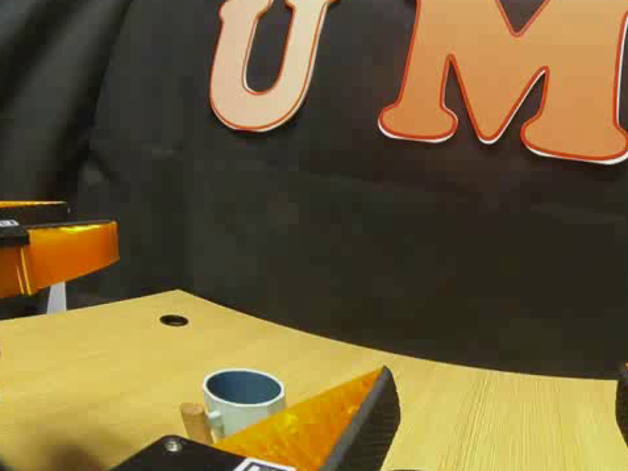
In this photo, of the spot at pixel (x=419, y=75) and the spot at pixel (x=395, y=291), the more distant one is the spot at pixel (x=395, y=291).
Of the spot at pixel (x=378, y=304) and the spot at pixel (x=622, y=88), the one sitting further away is the spot at pixel (x=378, y=304).
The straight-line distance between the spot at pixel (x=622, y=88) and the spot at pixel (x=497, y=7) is 8.4 inches.
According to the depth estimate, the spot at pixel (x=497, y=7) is 19.1 inches from the camera.
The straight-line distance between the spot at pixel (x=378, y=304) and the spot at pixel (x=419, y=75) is 15.3 inches.
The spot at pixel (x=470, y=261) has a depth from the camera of 22.9 inches.
